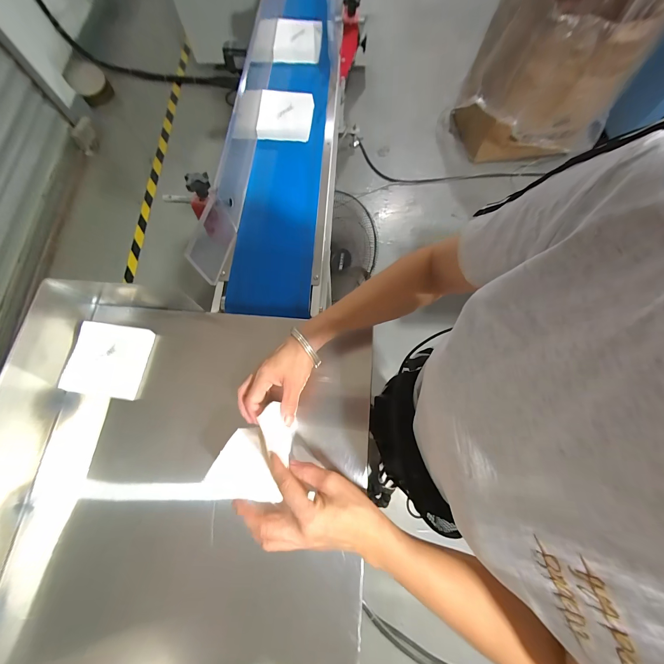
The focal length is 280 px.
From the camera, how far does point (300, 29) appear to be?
2.308 ft

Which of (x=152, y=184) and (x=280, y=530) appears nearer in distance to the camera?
(x=280, y=530)

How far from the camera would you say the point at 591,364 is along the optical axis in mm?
163

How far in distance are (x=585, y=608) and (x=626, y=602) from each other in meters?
0.03

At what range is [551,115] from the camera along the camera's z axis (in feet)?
4.39

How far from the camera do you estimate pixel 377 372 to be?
1.48 meters

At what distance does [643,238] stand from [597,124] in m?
2.00

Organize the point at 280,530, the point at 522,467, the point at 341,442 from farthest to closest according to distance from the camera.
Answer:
the point at 341,442, the point at 280,530, the point at 522,467

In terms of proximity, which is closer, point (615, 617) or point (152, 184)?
point (615, 617)

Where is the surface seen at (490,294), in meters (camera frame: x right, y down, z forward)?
(0.125, -0.030, 0.224)

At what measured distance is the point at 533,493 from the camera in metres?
0.19

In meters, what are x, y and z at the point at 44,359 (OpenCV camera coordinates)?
(-0.464, 0.044, 0.459)

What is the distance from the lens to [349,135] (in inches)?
66.73

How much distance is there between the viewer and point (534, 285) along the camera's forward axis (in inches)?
7.77

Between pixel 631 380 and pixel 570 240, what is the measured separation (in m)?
0.09

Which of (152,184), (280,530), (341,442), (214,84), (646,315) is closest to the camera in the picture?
(646,315)

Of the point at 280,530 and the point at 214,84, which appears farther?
the point at 214,84

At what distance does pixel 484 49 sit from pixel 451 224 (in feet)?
2.85

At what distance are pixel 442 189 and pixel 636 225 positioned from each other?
5.683 ft

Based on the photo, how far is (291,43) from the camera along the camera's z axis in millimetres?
711

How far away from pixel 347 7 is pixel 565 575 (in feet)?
3.29

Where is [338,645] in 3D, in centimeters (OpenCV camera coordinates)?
(1.4, 69.5, 63.0)

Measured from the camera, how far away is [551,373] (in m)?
0.18
